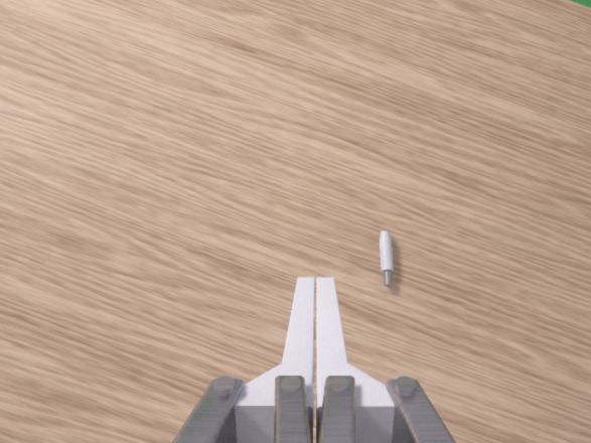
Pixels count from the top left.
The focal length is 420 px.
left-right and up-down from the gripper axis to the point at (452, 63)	Right: 120 millimeters, up: 76 millimeters.
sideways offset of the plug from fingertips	Right: 49 millimeters.
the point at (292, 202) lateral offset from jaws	Left: 18 millimeters.
